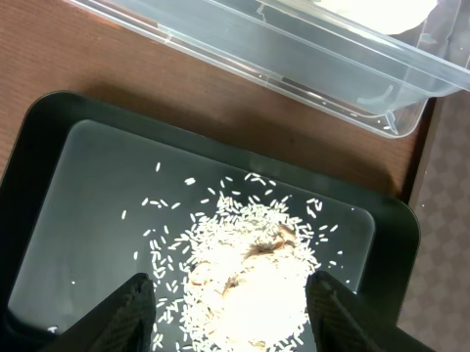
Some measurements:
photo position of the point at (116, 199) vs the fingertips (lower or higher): Higher.
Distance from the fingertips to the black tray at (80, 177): 18.3 cm.
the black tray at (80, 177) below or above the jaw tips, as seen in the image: Above.
